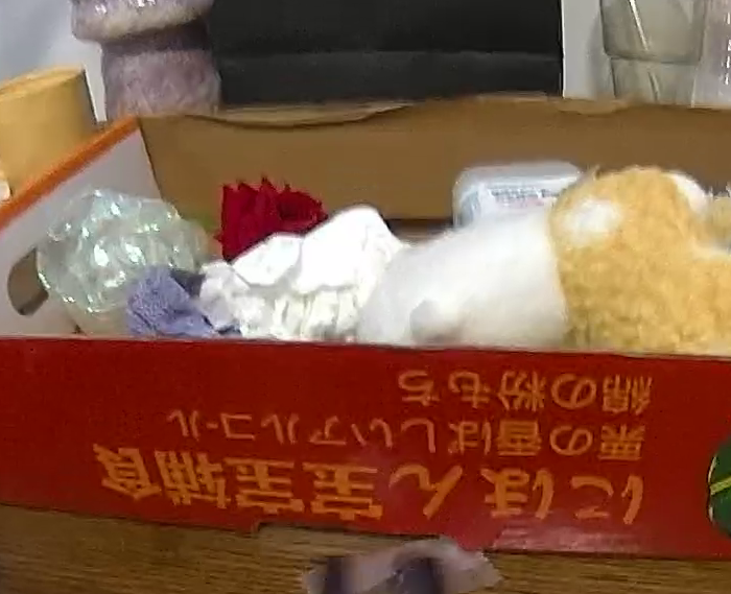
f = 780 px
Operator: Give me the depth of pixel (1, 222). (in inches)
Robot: 11.6 in.
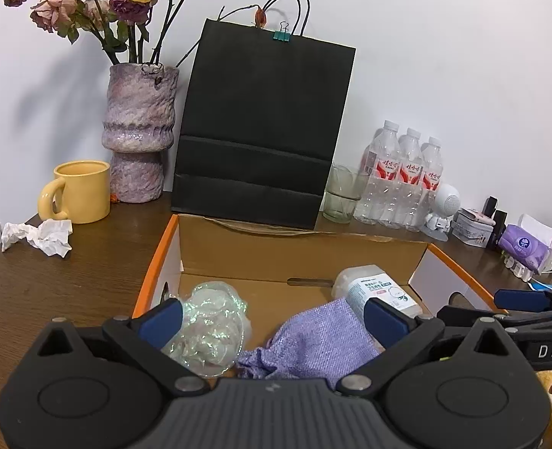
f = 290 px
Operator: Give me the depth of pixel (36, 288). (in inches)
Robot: 8.5 in.
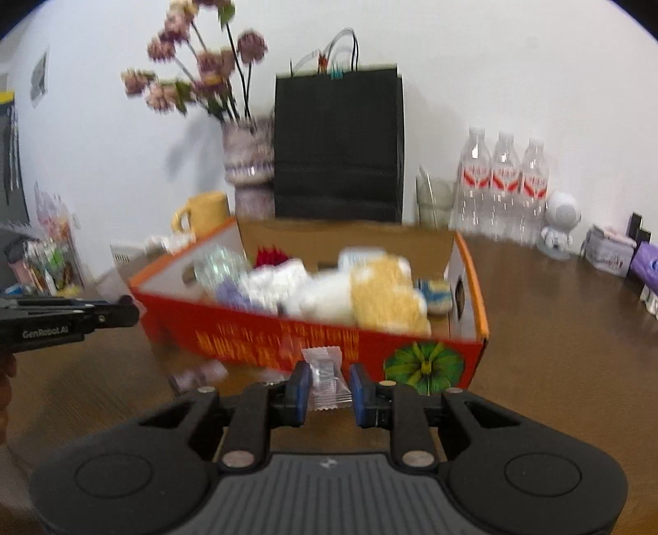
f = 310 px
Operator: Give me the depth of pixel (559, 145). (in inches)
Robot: 17.4 in.
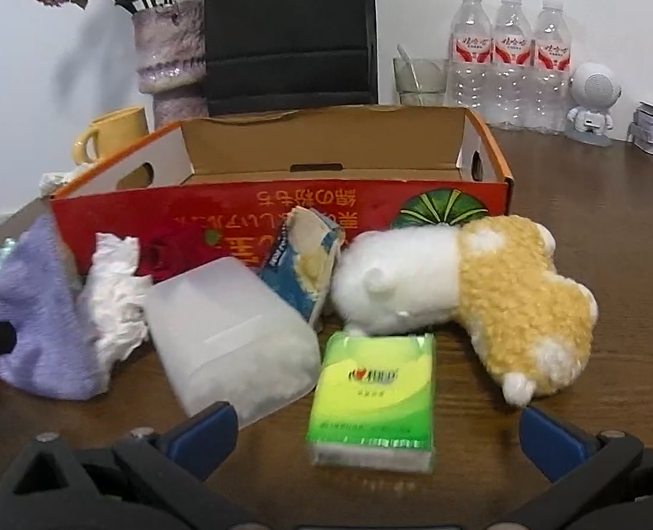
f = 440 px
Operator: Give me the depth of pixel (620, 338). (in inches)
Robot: 8.4 in.
